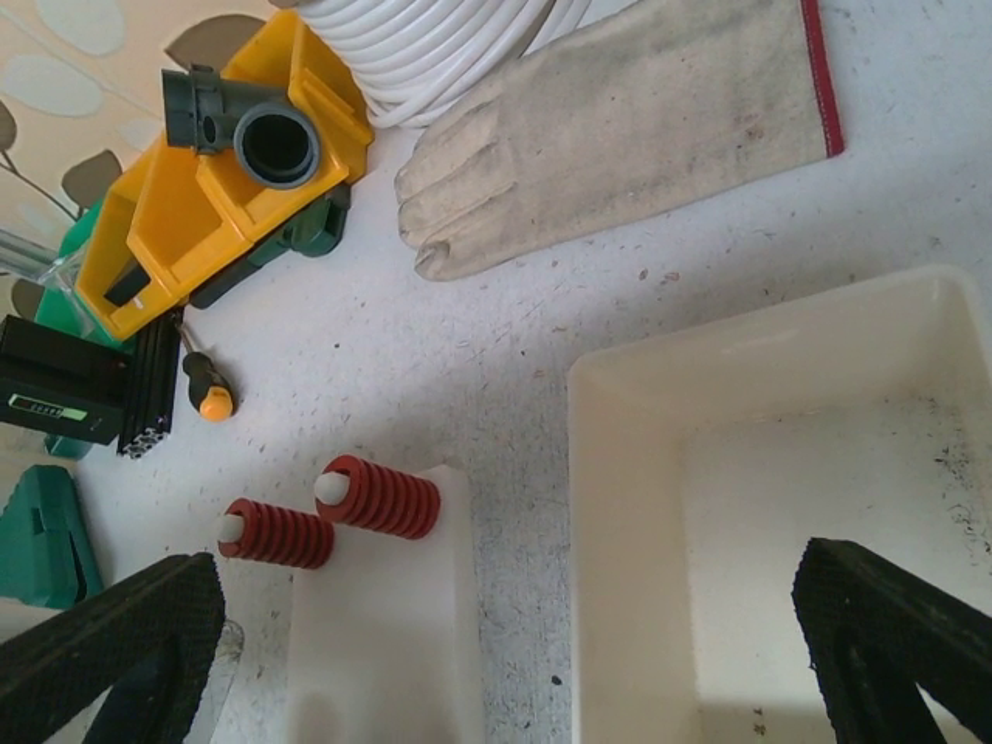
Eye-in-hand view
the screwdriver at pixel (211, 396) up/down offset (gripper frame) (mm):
down 152
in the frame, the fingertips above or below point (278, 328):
below
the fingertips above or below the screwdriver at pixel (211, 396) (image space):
below
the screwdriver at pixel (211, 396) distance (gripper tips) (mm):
422
